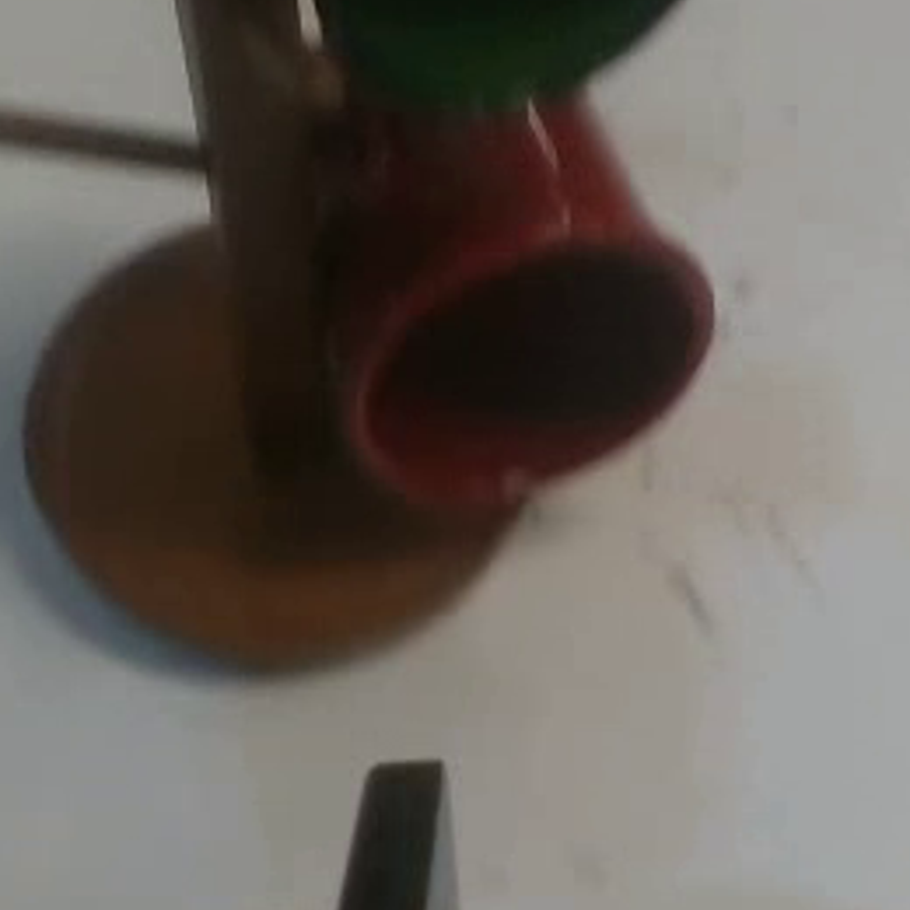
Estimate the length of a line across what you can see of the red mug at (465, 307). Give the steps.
Actual size ≈ 9.3 cm
Edges: (331, 317), (708, 289)
Apparent size = √((708 - 331)² + (317 - 289)²) = 378 px
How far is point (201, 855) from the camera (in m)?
0.54
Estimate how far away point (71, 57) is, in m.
0.68
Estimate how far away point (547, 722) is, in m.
0.56
